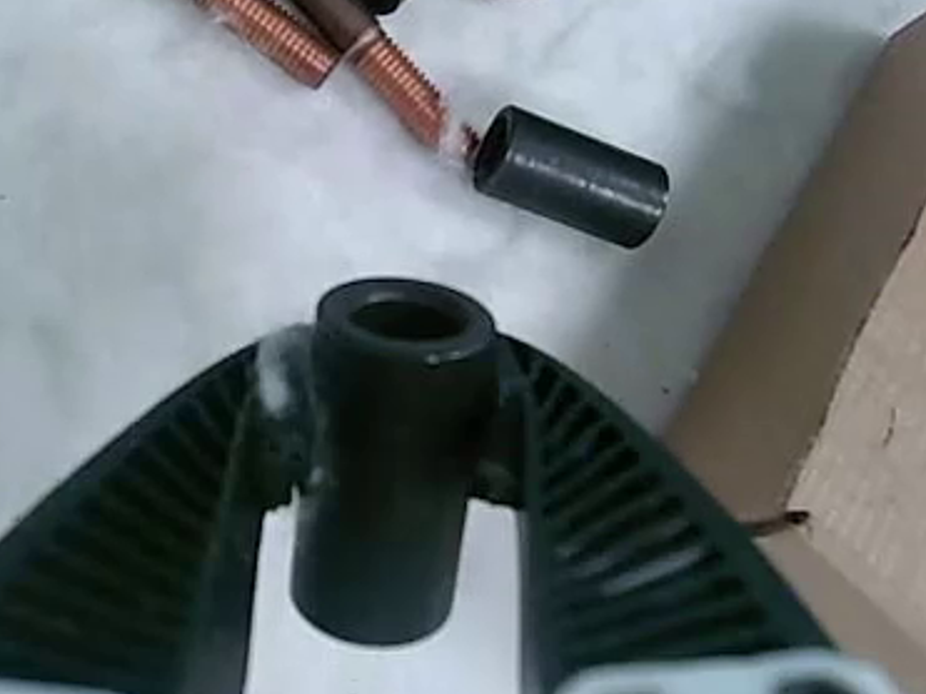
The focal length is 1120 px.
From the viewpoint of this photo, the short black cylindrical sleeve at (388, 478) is 116 mm away.
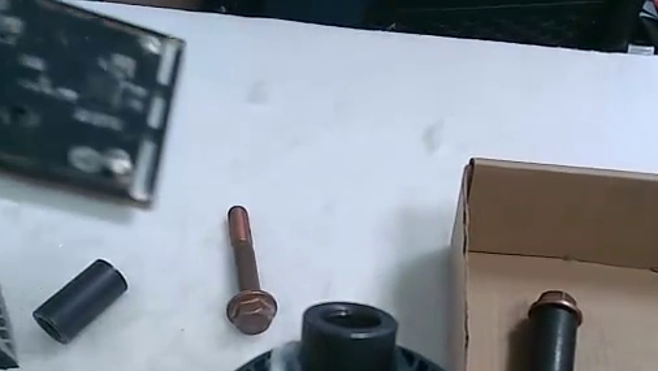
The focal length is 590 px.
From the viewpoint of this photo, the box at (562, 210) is 246 mm away.
